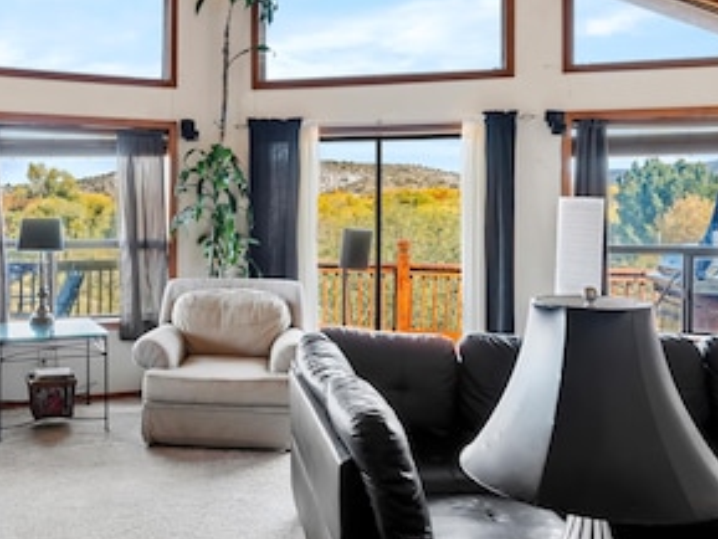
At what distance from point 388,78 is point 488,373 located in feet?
9.91

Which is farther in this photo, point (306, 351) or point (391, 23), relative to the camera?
point (391, 23)

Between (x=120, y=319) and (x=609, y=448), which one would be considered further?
(x=120, y=319)

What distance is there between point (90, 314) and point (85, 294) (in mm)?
162

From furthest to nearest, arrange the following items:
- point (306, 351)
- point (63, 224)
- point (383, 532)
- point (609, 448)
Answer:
point (63, 224) → point (306, 351) → point (383, 532) → point (609, 448)

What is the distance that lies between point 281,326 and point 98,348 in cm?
149

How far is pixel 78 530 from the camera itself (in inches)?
119

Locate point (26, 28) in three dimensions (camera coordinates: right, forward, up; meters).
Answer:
(-2.43, 4.81, 1.76)

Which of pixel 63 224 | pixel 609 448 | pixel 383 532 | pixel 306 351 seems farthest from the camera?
pixel 63 224

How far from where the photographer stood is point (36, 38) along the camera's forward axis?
15.8 feet

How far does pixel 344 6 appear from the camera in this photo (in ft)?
18.3

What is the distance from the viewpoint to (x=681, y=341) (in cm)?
350

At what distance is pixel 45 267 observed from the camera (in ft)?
16.2

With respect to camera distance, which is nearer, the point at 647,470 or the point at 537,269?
the point at 647,470

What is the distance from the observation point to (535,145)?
18.4ft

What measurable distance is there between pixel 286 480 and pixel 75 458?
123 cm

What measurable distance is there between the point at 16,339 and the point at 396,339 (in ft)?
8.15

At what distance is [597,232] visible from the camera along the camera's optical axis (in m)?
3.08

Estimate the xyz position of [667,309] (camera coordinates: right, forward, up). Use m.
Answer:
(2.13, 5.75, -0.27)

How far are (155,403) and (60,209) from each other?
1854 mm

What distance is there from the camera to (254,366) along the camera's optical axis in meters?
4.47

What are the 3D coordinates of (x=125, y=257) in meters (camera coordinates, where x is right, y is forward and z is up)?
(-1.77, 5.17, 0.09)

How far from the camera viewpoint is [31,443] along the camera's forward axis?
4.11 m
